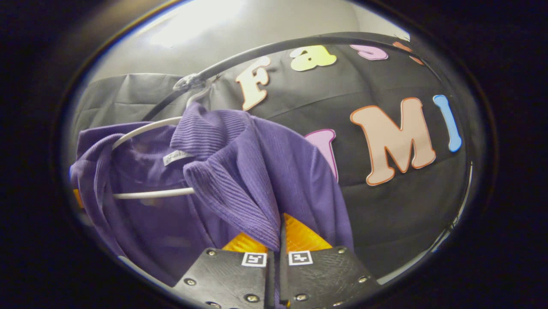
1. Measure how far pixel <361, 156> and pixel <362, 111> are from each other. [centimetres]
17.6 cm.
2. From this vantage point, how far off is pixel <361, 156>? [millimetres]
397 mm.
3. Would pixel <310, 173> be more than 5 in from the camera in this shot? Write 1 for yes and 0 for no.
1
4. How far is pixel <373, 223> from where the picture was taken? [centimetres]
35.6 cm.
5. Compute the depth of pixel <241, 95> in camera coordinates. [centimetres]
67.4 cm.
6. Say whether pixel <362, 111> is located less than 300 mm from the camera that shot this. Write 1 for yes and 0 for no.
0
